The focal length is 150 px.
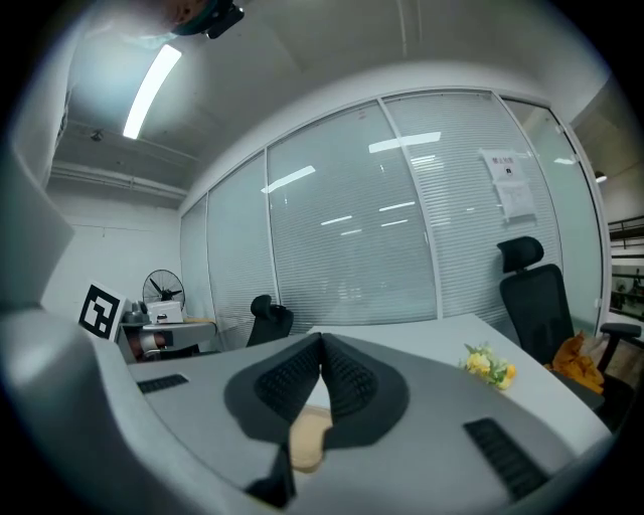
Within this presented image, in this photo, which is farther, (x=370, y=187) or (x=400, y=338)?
(x=370, y=187)

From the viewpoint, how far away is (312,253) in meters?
1.03

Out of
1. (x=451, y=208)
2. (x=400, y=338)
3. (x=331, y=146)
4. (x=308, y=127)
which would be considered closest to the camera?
(x=400, y=338)

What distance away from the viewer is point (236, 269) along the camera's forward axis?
52.65 inches

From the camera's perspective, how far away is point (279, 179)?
117.1 centimetres

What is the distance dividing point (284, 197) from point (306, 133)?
61.8cm

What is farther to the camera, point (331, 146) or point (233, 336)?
point (233, 336)

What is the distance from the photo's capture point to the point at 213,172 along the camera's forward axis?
1.63m

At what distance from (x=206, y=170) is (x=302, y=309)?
7.819 feet

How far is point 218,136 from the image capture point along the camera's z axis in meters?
1.69

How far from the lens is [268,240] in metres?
1.19

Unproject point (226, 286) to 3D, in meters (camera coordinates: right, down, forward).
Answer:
(-1.011, 0.304, 1.406)

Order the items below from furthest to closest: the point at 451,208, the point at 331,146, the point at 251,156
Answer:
the point at 251,156 > the point at 331,146 > the point at 451,208

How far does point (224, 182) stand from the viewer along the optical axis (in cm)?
150.1

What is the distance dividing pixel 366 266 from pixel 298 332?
708 mm

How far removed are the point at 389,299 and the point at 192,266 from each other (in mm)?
2456

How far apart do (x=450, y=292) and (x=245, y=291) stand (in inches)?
61.42

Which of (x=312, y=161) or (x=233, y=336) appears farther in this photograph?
(x=233, y=336)

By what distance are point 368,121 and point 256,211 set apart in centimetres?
118.1

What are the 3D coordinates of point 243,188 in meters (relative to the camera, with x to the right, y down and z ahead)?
(-0.819, -0.691, 1.348)

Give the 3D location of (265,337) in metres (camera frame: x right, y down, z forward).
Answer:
(-0.405, 0.552, 0.930)

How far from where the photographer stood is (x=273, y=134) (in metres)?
1.23

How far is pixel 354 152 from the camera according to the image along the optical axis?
0.93 metres
